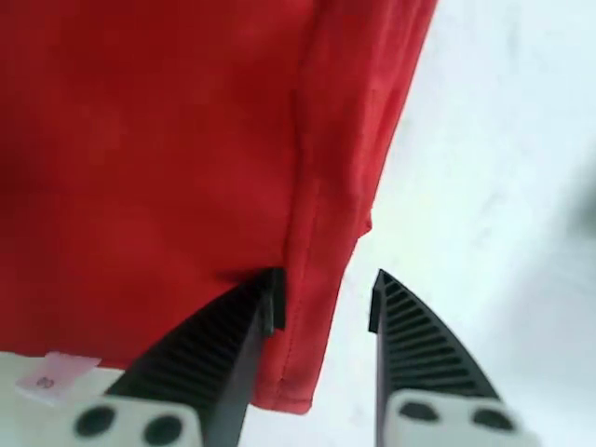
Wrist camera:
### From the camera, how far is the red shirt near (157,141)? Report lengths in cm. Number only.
12.4

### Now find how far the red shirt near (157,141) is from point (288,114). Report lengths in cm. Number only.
3.9

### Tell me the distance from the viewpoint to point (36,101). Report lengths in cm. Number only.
11.7

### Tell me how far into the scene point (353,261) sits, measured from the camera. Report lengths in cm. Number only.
14.9

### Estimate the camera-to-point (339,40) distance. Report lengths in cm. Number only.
11.0

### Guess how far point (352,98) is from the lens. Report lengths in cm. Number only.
11.4

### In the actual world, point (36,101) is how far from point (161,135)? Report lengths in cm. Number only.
3.4

